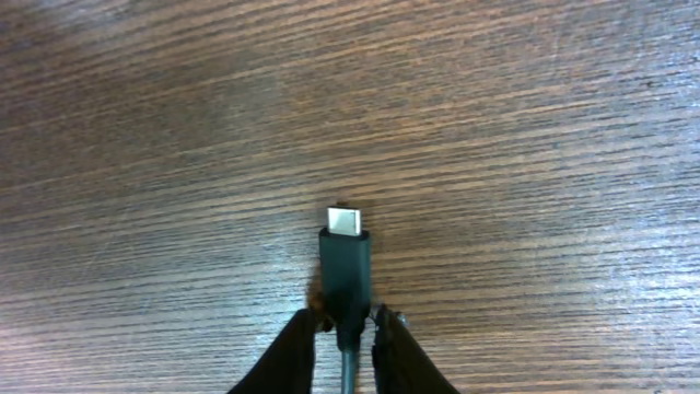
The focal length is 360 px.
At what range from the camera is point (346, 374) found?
3.74 inches

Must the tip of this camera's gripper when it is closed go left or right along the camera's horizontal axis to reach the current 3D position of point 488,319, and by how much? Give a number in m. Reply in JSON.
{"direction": "right", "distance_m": 0.036}

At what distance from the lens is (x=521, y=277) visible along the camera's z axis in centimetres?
8.4

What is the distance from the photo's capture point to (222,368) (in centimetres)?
10.6

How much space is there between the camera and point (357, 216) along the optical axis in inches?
3.17

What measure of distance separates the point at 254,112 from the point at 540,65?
0.060m

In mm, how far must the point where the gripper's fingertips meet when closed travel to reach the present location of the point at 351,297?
13

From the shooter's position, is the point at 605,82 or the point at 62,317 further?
the point at 62,317

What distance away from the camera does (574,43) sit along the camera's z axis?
6.7 centimetres

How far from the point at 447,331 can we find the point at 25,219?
0.392 feet

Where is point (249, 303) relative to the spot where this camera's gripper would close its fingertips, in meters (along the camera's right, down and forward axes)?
(-0.026, -0.005, 0.002)

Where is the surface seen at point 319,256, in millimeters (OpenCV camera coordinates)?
(-6, 14, 85)

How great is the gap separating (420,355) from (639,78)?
0.068m

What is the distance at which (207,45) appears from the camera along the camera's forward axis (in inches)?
3.02

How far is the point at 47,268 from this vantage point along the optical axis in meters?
0.103

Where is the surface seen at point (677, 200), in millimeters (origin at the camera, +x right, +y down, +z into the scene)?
(69, 1, 73)

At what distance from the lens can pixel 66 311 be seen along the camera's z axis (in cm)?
10.7

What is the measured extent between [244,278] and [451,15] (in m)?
0.079

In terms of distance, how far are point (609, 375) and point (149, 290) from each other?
0.124m

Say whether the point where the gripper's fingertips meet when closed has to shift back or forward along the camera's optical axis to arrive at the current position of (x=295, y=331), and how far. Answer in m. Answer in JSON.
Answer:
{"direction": "back", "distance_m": 0.017}

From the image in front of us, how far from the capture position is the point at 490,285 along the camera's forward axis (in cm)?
8.5

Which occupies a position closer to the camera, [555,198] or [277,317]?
[555,198]

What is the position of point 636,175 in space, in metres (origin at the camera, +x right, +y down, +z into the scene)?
(0.060, -0.004, 0.073)

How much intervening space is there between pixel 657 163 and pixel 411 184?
50mm

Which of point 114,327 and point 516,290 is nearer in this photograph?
point 516,290
